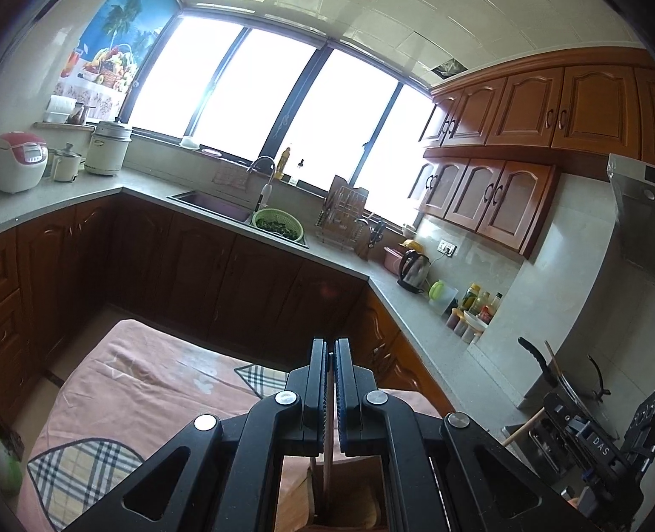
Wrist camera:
Nearer to camera: the spot at (377, 321), or the spot at (327, 283)? -> the spot at (377, 321)
Find the depth of the spot at (398, 257). Measure in feet. Round it. -> 6 ft
Need depth of the spot at (441, 101) from the camera. Measure in feet. Round it. -> 6 ft
please estimate depth for the spot at (388, 103)
Measure in feet. Round it. -> 7 ft
From this vantage point, how far off is the spot at (335, 157) (feet)? Round it. -> 7 ft
Estimate depth: the spot at (428, 146). Measure in feet. Round it. -> 6 ft
how far away is the spot at (327, 283) from the spot at (335, 157)
Measure in feet. Round it. -> 4 ft
Between the spot at (377, 321) and the spot at (441, 101), how far is it (feet)? Round it. -> 6 ft
